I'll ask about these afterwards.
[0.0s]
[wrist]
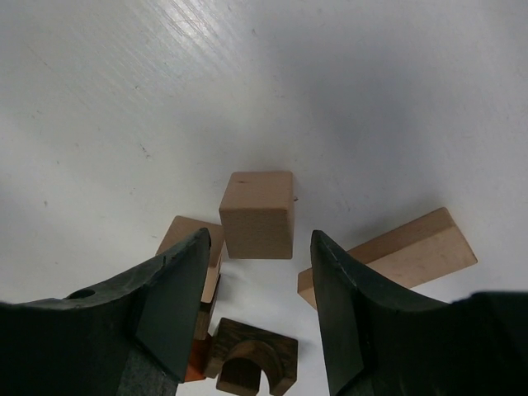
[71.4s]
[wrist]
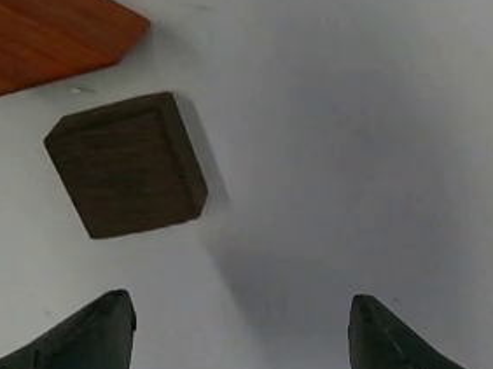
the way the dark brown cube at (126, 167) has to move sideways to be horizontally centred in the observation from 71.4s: right.
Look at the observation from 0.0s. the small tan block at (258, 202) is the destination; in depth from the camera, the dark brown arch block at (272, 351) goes closer
